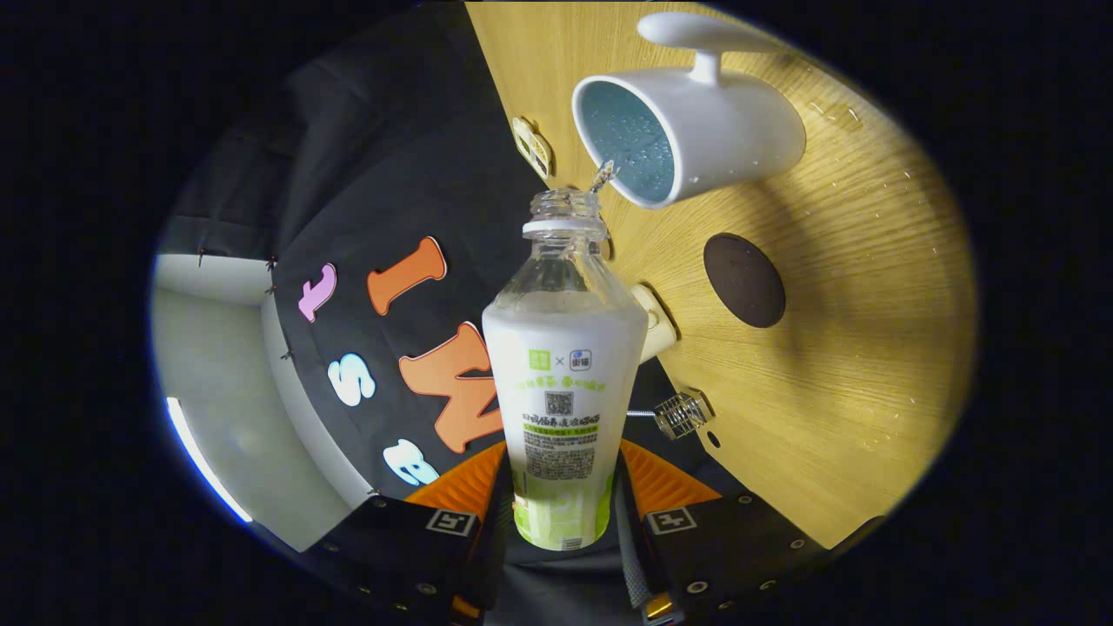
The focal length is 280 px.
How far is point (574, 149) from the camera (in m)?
0.417
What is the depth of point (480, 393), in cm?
71.2
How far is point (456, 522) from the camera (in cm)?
6.2
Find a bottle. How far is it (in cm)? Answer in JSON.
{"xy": [566, 320], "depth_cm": 8.0}
